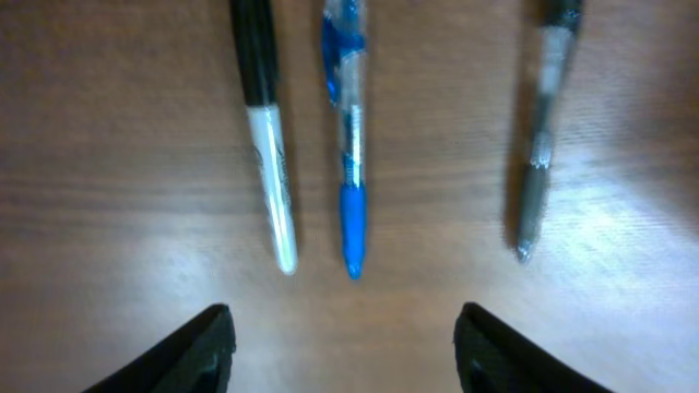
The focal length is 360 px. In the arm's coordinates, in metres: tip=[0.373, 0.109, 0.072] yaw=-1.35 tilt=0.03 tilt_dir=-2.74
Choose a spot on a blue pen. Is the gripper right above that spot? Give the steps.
Blue pen: pixel (348, 164)
Where the gripper would land: (347, 198)
Offset right in the image ≈ 0.001 m
Offset up in the image ≈ 0.016 m
Image right, in the arm's axes = (cos(yaw), sin(yaw)) = (cos(-1.35), sin(-1.35)) = (0.219, -0.976)
Image up, in the arm's axes = (-sin(yaw), cos(yaw)) = (0.976, 0.219)
Move = offset right × image right + offset up × image up = 0.001 × (0.219, -0.976) + 0.016 × (0.976, 0.219) = (0.016, 0.003) m
Goal = tip + move = (0.373, 0.109) + (0.016, 0.003) = (0.389, 0.112) m
Length of the move = √(0.016² + 0.003²) = 0.016 m
Lined up (within 0.02 m)? 0.016 < 0.02, so yes
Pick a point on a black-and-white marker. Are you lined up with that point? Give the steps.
Black-and-white marker: pixel (268, 153)
Where the gripper would land: (347, 198)
Offset right in the image ≈ -0.033 m
Offset up in the image ≈ 0.022 m
Image right, in the arm's axes = (cos(yaw), sin(yaw)) = (cos(-1.35), sin(-1.35)) = (0.219, -0.976)
Image up, in the arm's axes = (-sin(yaw), cos(yaw)) = (0.976, 0.219)
Move = offset right × image right + offset up × image up = -0.033 × (0.219, -0.976) + 0.022 × (0.976, 0.219) = (0.014, 0.037) m
Goal = tip + move = (0.373, 0.109) + (0.014, 0.037) = (0.387, 0.146) m
Length of the move = √(0.014² + 0.037²) = 0.040 m
Lined up (within 0.02 m)? 0.040 ≥ 0.02, so no
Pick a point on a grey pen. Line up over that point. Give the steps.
Grey pen: pixel (537, 153)
Where the gripper would land: (347, 198)
Offset right in the image ≈ 0.082 m
Offset up in the image ≈ 0.022 m
Image right, in the arm's axes = (cos(yaw), sin(yaw)) = (cos(-1.35), sin(-1.35)) = (0.219, -0.976)
Image up, in the arm's axes = (-sin(yaw), cos(yaw)) = (0.976, 0.219)
Move = offset right × image right + offset up × image up = 0.082 × (0.219, -0.976) + 0.022 × (0.976, 0.219) = (0.039, -0.075) m
Goal = tip + move = (0.373, 0.109) + (0.039, -0.075) = (0.412, 0.034) m
Length of the move = √(0.039² + (-0.075)²) = 0.085 m
Lined up already (within 0.02 m)? 0.085 ≥ 0.02, so no
